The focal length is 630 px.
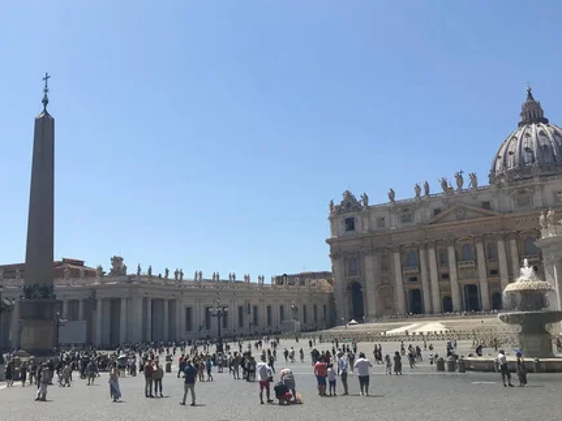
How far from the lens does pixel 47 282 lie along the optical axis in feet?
92.9

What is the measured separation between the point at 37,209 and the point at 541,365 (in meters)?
22.0

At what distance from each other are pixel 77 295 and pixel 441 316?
42.2 meters

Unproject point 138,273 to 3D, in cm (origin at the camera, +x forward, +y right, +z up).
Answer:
(6859, -1576, -695)

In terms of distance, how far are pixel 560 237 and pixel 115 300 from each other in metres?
47.2

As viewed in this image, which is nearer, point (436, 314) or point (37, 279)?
point (37, 279)

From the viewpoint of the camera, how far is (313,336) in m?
60.8

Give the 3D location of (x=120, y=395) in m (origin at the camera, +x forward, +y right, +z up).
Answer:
(18.43, -4.79, -5.53)

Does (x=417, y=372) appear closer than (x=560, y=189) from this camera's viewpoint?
Yes

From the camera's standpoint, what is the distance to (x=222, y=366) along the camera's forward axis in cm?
3261

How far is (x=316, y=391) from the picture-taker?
64.0 feet

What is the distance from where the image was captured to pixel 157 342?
6495 cm

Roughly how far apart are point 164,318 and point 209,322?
278 inches

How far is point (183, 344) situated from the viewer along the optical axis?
5788 cm

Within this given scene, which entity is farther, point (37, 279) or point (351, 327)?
point (351, 327)

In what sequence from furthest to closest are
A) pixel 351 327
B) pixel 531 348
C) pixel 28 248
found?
pixel 351 327 > pixel 28 248 > pixel 531 348

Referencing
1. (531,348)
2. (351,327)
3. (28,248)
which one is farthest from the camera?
(351,327)

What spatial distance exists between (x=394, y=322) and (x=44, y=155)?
51.2m

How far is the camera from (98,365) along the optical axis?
3309 cm

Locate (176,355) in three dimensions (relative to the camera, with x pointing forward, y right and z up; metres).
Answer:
(47.47, -8.00, -11.09)

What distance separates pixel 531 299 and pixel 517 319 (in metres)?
2.00

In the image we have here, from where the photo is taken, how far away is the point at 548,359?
2280cm

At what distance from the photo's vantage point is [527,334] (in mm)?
24096
